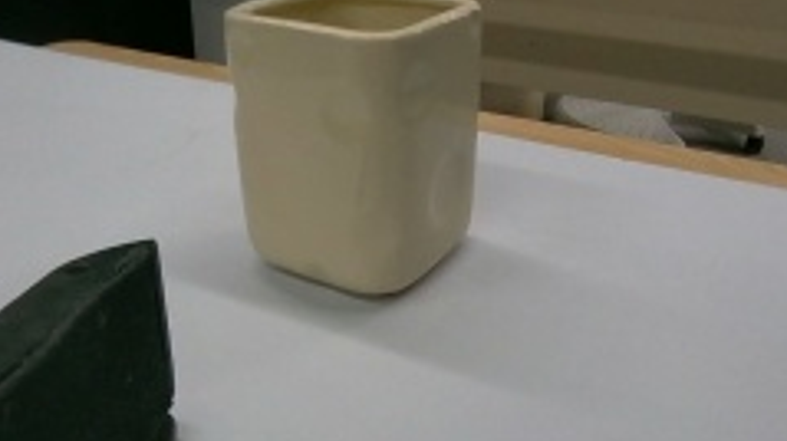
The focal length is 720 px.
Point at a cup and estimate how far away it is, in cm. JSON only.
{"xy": [350, 54], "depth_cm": 23.4}
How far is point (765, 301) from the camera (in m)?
0.289
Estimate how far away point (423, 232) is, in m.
0.279
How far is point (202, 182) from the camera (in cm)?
38.7
